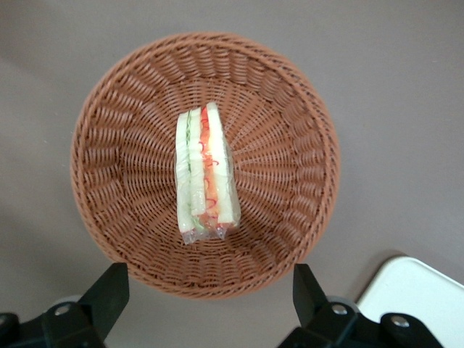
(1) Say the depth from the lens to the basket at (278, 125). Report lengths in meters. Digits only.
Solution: 0.337
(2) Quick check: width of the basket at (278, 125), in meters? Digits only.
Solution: 0.289
